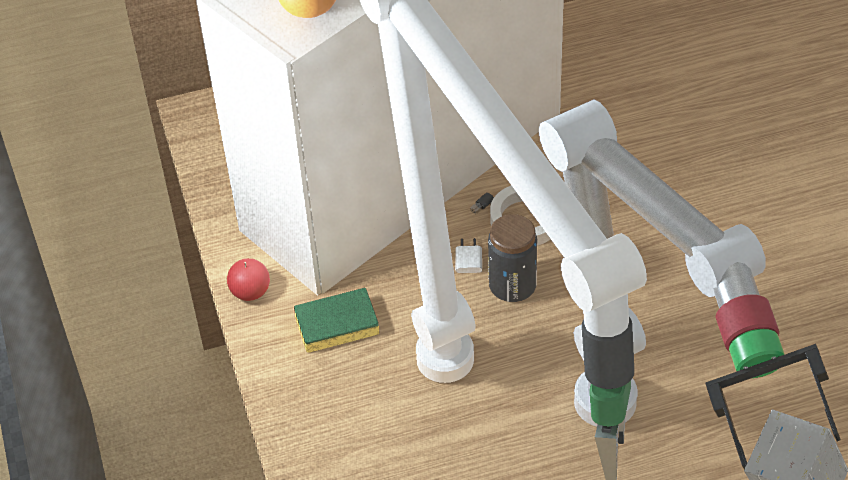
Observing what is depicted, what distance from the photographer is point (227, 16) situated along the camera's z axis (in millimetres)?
2275

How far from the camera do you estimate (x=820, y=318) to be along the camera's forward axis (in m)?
2.511

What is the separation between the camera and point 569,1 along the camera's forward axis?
308.6 cm

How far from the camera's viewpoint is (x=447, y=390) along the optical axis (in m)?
2.455

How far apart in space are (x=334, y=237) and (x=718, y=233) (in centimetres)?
63.8

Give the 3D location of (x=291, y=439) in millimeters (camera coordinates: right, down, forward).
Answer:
(-183, 276, 2412)

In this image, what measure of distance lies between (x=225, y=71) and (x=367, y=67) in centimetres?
19.5

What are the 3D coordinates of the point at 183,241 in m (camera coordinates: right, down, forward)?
(-0.448, 0.003, 3.249)

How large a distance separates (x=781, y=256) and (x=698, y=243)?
535mm

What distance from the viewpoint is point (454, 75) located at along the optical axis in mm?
1957

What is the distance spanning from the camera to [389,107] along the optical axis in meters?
2.429

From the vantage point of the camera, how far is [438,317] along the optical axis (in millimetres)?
2379

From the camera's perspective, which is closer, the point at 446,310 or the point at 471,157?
the point at 446,310

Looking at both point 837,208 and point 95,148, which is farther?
point 95,148

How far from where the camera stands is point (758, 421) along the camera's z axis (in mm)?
2401

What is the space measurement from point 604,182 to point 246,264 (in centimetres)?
64.6
